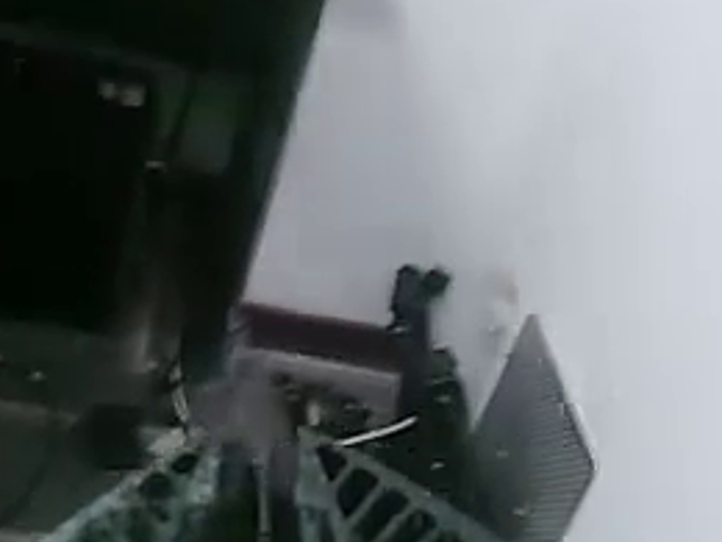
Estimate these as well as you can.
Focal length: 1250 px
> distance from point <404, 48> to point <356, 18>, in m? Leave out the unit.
0.07
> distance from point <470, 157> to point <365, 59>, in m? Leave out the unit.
0.20
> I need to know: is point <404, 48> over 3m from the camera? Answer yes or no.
no
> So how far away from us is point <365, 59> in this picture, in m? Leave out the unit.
1.66
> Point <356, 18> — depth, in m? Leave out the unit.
1.64
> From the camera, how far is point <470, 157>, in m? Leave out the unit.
1.73
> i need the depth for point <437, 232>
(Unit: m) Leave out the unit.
1.78
